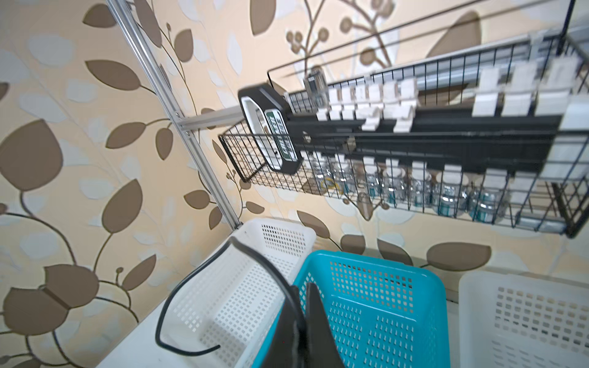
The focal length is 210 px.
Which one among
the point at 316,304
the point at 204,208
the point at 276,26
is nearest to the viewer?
the point at 316,304

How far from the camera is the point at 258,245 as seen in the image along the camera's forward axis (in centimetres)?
66.8

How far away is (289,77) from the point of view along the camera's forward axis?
0.395 metres

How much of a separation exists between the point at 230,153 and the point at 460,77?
0.316 metres

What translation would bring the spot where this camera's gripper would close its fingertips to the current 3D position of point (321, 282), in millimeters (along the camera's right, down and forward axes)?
(45, 174, 380)

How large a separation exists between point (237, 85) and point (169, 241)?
56.0cm

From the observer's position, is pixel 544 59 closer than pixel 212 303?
Yes

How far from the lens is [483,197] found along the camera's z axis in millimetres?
166

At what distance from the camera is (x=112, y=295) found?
597 millimetres

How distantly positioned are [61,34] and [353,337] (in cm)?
92.4

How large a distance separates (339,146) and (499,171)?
131mm

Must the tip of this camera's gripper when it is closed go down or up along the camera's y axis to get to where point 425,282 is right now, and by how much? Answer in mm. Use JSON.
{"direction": "down", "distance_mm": 121}

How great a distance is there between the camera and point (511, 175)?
14.7 centimetres

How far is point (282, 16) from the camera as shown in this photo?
0.346 metres

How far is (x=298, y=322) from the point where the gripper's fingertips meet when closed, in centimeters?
2.5

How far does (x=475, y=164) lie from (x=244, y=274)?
613mm

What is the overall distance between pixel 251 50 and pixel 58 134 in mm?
519

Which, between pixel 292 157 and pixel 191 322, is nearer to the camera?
pixel 292 157

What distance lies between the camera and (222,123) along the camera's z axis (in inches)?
21.67

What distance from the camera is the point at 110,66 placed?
56.7 centimetres

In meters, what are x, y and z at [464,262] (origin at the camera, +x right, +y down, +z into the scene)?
(0.310, 0.150, 0.393)

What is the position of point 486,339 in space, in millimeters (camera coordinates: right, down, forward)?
(299, 246, 335)

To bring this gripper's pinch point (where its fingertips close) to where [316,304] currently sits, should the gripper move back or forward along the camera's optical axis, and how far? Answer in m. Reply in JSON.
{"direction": "back", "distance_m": 0.019}

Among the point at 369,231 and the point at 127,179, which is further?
the point at 127,179

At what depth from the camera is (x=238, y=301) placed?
54.8 cm

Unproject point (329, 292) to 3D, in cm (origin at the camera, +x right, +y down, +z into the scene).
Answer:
(6.4, 24.8, 48.1)

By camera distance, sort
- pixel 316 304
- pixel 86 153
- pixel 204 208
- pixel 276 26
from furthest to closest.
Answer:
pixel 204 208, pixel 86 153, pixel 276 26, pixel 316 304
